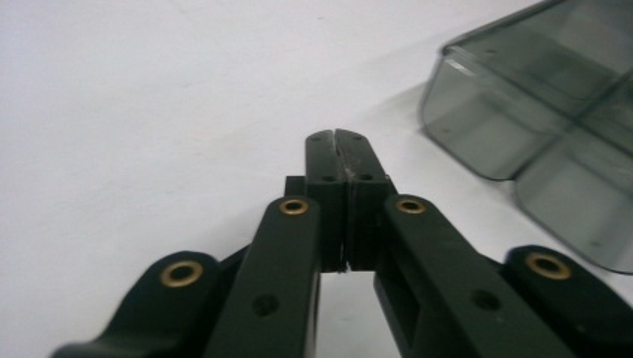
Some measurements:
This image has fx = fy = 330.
> What is the depth value of the spot at (393, 169), in centimetres? Round it.
17 cm
> which of the spot at (51, 23) and the spot at (494, 85) does the camera see from farther away
the spot at (51, 23)
> At what distance from the camera does the spot at (485, 70) appear, in centimetres? Round it.
15 cm
> How far away does the spot at (405, 184) sit from the point where this was shot, in centimetres? Round it.
16 cm
> how far is it the spot at (51, 23) to the spot at (494, 85)
In centimetres, please. Round it.
27 cm
